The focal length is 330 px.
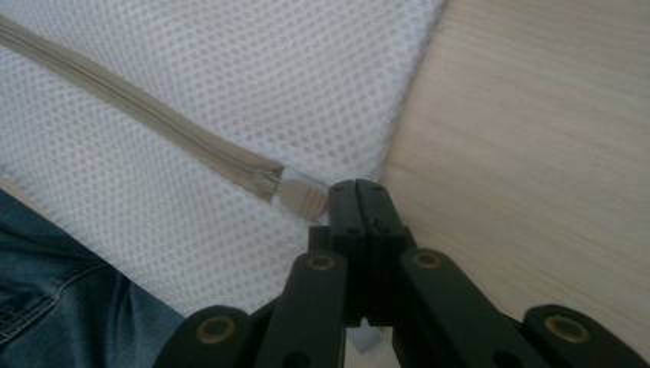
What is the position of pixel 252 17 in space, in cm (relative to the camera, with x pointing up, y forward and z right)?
(6.4, 12.7, -2.8)

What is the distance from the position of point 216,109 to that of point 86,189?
8.3 centimetres

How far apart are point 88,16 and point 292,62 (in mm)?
111

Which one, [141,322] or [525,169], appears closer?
[525,169]

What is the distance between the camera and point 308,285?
0.207ft

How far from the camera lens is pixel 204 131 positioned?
13.8 cm

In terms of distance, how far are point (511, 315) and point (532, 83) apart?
0.08 m

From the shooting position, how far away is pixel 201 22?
135mm

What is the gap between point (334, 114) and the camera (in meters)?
0.11

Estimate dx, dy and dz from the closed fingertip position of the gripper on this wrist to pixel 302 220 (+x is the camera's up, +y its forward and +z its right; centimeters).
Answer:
(-0.6, 0.5, -1.6)

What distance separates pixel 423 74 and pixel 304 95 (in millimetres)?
44

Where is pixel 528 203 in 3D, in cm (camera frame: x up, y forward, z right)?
(-0.7, 11.6, 7.1)

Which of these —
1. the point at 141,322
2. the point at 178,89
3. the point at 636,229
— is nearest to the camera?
the point at 636,229

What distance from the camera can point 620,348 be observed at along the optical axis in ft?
0.17

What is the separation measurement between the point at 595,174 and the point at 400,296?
0.09 metres

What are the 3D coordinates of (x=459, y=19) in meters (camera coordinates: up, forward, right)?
(0.058, 0.117, 0.048)

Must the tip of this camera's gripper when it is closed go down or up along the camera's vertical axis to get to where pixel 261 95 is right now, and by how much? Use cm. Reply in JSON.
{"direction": "up", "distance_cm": 4.0}

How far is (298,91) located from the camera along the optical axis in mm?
121

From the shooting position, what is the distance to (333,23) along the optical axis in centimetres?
11.9

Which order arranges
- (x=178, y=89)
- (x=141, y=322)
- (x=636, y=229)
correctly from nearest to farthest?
(x=636, y=229) → (x=178, y=89) → (x=141, y=322)

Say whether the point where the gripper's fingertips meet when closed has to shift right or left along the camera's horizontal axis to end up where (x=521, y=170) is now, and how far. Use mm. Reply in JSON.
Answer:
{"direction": "right", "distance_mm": 60}

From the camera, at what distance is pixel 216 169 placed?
13.5 centimetres

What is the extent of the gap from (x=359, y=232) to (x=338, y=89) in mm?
56

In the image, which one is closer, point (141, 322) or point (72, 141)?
point (72, 141)

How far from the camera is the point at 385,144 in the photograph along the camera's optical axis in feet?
0.39

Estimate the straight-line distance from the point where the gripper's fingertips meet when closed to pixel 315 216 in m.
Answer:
0.01

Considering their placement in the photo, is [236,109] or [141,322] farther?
[141,322]
